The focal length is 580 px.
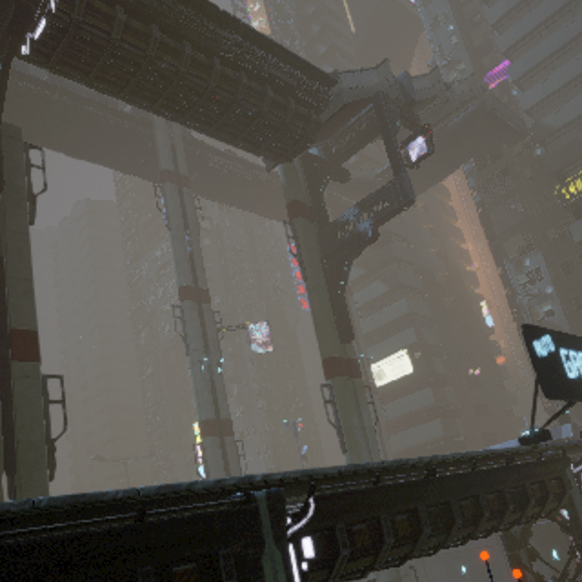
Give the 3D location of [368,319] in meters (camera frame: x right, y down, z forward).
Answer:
(7.96, 3.06, 58.16)

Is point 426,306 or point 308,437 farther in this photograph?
point 308,437

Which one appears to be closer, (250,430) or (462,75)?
(462,75)

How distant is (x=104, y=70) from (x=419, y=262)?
4333 cm

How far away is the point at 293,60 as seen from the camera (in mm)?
25697

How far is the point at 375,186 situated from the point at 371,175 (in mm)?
1025

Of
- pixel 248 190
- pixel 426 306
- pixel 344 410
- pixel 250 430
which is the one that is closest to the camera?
pixel 344 410

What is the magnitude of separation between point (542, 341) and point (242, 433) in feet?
207

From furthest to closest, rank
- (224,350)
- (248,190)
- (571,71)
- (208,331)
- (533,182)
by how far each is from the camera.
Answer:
(224,350)
(248,190)
(533,182)
(571,71)
(208,331)

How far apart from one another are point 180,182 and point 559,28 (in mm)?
31696

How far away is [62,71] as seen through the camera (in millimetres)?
21889

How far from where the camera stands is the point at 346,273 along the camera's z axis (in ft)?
97.9

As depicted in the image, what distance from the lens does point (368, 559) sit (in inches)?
431

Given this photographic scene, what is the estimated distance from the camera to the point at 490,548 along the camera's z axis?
110 ft

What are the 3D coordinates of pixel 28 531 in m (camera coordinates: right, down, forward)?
(-3.14, 2.93, 6.99)

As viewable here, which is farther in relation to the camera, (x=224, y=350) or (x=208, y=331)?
(x=224, y=350)

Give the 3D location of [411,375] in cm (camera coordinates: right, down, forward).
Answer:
(1134, 800, 5269)

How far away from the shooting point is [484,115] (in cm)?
4395

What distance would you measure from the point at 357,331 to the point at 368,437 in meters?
22.1

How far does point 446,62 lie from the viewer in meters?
54.9

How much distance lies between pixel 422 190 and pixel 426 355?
15.3m

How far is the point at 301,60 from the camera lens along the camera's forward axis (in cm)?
2577

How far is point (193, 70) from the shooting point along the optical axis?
22.9m
